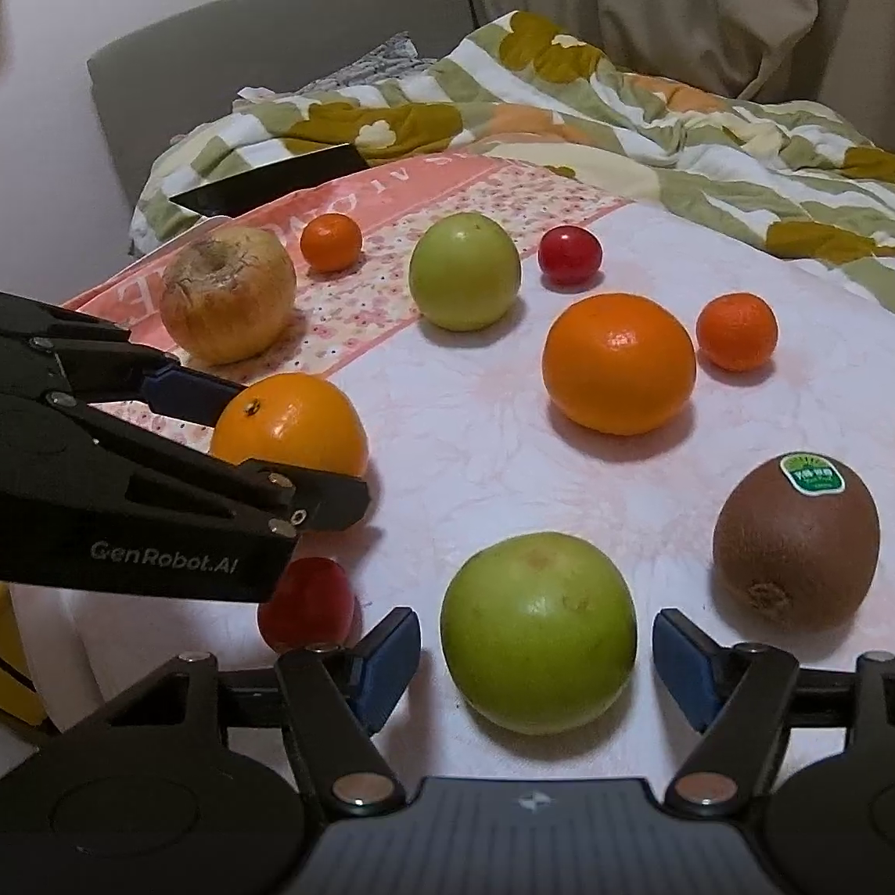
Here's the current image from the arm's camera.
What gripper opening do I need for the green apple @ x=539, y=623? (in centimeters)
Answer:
Probably around 4.8 centimeters.
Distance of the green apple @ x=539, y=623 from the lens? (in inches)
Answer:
Looks like 5.2 inches.
